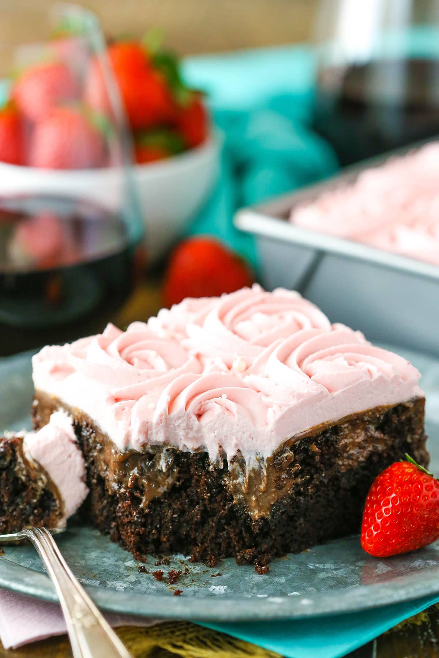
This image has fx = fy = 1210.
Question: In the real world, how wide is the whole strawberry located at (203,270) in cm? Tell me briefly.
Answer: My estimate is 3.1 cm.

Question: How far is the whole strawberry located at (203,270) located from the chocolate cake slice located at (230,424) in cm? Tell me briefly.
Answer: Best guess: 14.9 cm.

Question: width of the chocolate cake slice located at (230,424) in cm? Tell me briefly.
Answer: It's about 7.0 cm across.

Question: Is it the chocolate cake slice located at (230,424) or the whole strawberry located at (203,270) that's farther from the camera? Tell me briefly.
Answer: It would be the whole strawberry.

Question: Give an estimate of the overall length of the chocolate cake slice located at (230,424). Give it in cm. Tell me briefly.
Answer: I make the chocolate cake slice located at (230,424) about 10.1 cm.

